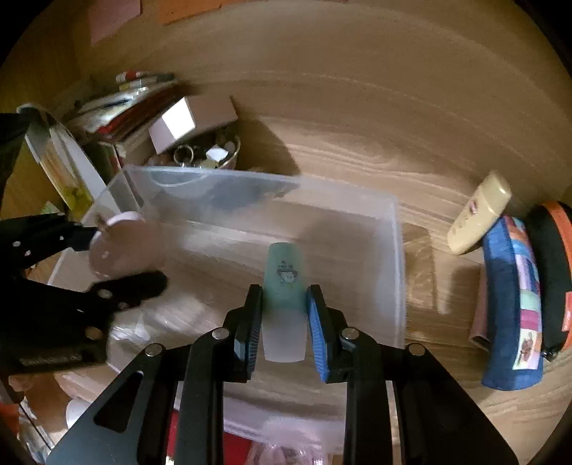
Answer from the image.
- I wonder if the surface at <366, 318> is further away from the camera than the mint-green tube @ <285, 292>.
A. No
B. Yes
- B. Yes
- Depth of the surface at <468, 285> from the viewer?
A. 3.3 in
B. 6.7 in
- B. 6.7 in
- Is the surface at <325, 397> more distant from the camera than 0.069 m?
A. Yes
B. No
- A. Yes
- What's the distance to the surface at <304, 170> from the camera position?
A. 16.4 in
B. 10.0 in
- B. 10.0 in
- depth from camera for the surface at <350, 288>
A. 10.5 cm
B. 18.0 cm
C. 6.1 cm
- B. 18.0 cm
